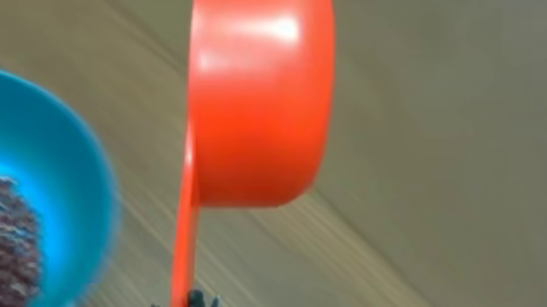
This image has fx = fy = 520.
[request] For this image, is the camera closer to pixel 399,96 or not, when compared with pixel 83,183?
1: No
2: Yes
[reply] 1: No
[request] Has pixel 178,0 got more than 30 inches of space between it and the camera?
1: No
2: Yes
[reply] 1: No
[request] If I'm looking through this camera, how far away is pixel 80,129?
1: 7.5 inches
2: 5.2 inches
3: 10.8 inches
[reply] 3: 10.8 inches
[request] Let me know the depth of pixel 485,136.
1: 30.6 inches
2: 15.0 inches
[reply] 2: 15.0 inches
[request] how far pixel 399,96 from pixel 210,213
1: 6.7 inches
2: 13.5 inches
[reply] 1: 6.7 inches
